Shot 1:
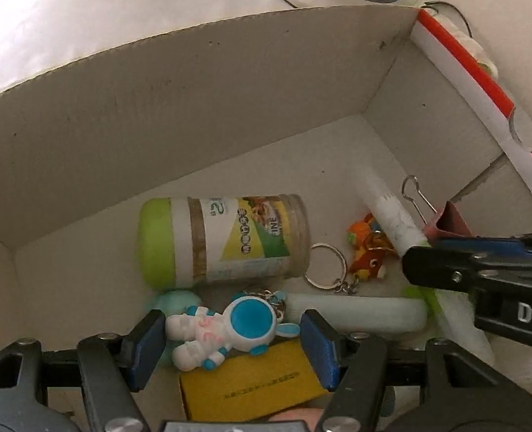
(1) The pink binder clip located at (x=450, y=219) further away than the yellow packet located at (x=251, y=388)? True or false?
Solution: True.
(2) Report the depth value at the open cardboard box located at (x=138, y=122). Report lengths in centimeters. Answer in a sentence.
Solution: The open cardboard box located at (x=138, y=122) has a depth from the camera of 16.0 cm.
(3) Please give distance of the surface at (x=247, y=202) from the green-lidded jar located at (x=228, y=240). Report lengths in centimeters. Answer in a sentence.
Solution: The direct distance between the surface at (x=247, y=202) and the green-lidded jar located at (x=228, y=240) works out to 2.2 cm.
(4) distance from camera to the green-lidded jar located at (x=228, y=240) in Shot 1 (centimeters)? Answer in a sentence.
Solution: The depth of the green-lidded jar located at (x=228, y=240) in Shot 1 is 16.5 cm.
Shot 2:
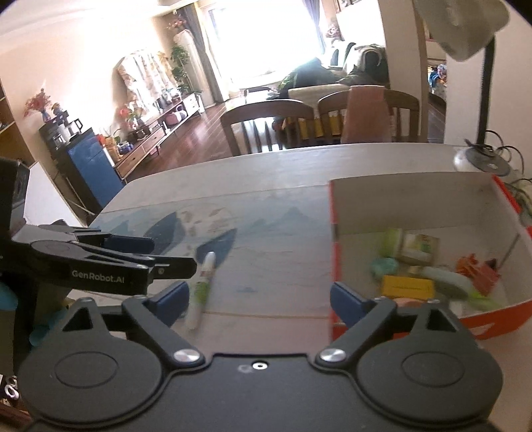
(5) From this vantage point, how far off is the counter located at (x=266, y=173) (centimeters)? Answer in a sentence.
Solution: The camera depth at the counter located at (x=266, y=173) is 57.7 cm.
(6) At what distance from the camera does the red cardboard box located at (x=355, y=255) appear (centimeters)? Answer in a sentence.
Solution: The camera is separated from the red cardboard box located at (x=355, y=255) by 34.7 cm.
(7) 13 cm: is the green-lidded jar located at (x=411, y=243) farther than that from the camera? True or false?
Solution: True.
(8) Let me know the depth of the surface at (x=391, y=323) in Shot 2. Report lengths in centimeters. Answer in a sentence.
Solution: From the lens, the surface at (x=391, y=323) in Shot 2 is about 7.4 cm away.
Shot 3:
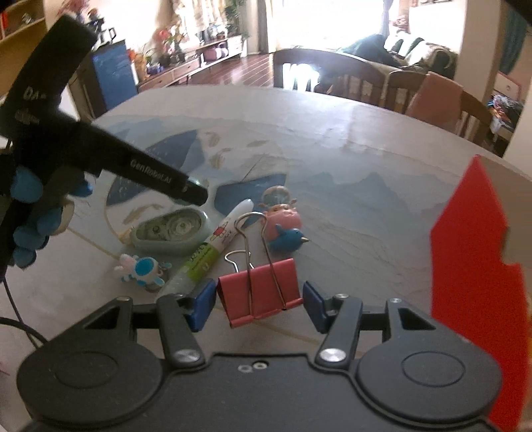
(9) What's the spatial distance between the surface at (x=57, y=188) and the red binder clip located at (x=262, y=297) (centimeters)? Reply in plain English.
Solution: Straight-line distance, the surface at (x=57, y=188) to the red binder clip located at (x=262, y=297): 14.0 cm.
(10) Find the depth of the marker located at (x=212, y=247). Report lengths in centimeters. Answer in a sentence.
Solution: The marker located at (x=212, y=247) lies at roughly 20.5 cm from the camera.
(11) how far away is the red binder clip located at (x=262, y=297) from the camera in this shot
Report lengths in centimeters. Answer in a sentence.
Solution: The distance between the lens and the red binder clip located at (x=262, y=297) is 13.3 cm.
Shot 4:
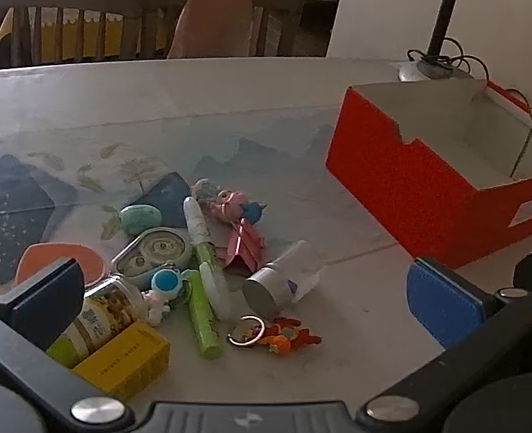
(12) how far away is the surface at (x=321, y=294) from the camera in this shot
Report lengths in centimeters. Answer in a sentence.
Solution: From the lens, the surface at (x=321, y=294) is about 44.0 cm away.
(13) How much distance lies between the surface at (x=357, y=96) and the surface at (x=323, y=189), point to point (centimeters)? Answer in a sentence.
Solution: Going straight from the surface at (x=357, y=96) to the surface at (x=323, y=189) covers 11.1 cm.
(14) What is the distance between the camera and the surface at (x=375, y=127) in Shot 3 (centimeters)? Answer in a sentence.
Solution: The surface at (x=375, y=127) in Shot 3 is at a depth of 37.0 cm.
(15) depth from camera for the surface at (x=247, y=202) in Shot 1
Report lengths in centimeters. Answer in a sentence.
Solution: Along the camera's viewing axis, the surface at (x=247, y=202) in Shot 1 is 17.6 cm out.
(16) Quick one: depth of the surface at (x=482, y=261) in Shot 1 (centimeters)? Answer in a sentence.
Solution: Measured from the camera, the surface at (x=482, y=261) in Shot 1 is 12.8 cm away.
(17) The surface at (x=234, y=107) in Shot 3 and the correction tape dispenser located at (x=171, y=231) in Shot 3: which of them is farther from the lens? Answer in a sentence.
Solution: Of the two, the surface at (x=234, y=107) in Shot 3 and the correction tape dispenser located at (x=171, y=231) in Shot 3, the farther is the surface at (x=234, y=107) in Shot 3.
